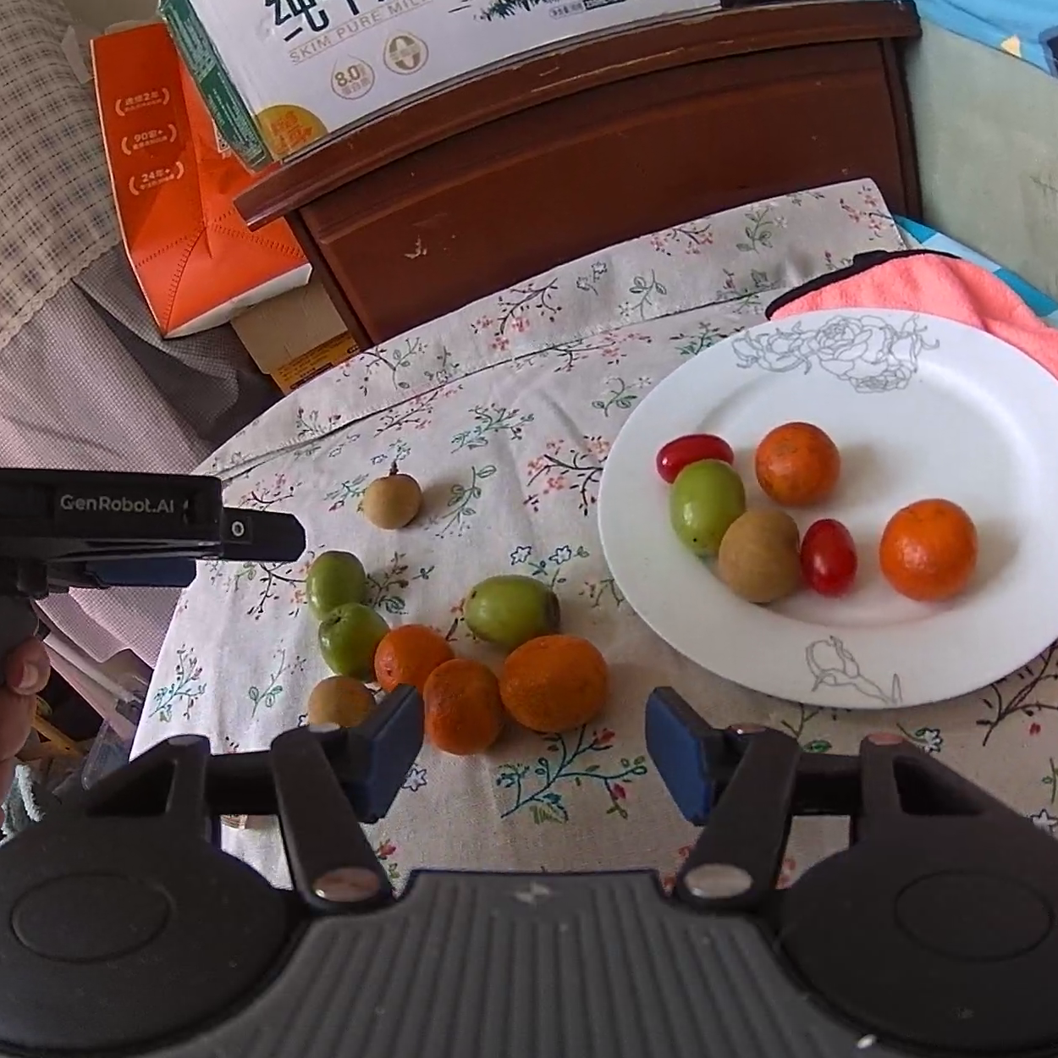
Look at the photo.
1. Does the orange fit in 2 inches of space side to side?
Yes.
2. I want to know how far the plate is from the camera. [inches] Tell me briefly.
About 7.2 inches.
